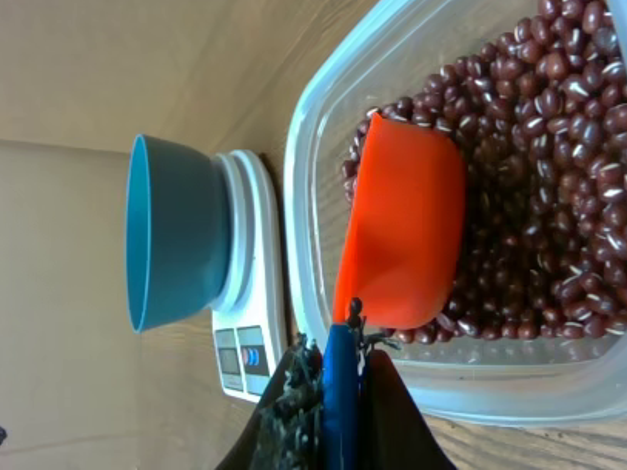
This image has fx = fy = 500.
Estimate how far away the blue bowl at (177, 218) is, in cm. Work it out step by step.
Physical size ≈ 13.9 cm
Opposite edges: (177, 144), (177, 319)
Size in the image = 319 - 144 = 175 px
Distance from the camera = focal length * physical size / size in the image = 500 * 13.9 / 175 = 39.7 cm
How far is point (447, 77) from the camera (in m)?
0.168
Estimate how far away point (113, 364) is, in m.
1.084
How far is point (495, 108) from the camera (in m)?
0.155
